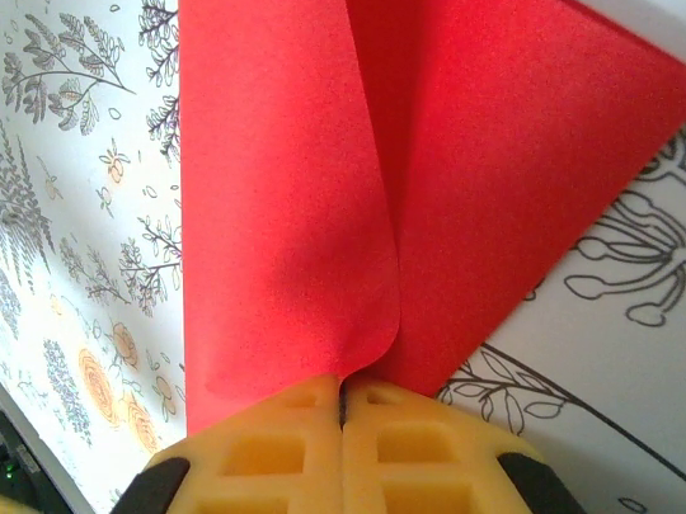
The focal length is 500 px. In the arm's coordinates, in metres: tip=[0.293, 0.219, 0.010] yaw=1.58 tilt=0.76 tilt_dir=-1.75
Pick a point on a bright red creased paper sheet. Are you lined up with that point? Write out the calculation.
Bright red creased paper sheet: pixel (410, 123)
Spot straight below the gripper: (348, 393)
Error right in the image ≈ 0.013 m
Error up in the image ≈ 0.052 m
Image right, in the arm's axes = (cos(yaw), sin(yaw)) = (cos(1.58), sin(1.58)) = (-0.009, 1.000)
Image up, in the arm's axes = (-sin(yaw), cos(yaw)) = (-1.000, -0.009)
Move = error right * image right + error up * image up = 0.013 * (-0.009, 1.000) + 0.052 * (-1.000, -0.009) = (-0.052, 0.013) m
New position = tip + move = (0.293, 0.219) + (-0.052, 0.013) = (0.241, 0.232) m
Distance to move = sqrt((-0.052)^2 + 0.013^2) = 0.054 m
Lined up (within 0.02 m)? 0.054 >= 0.02, so no
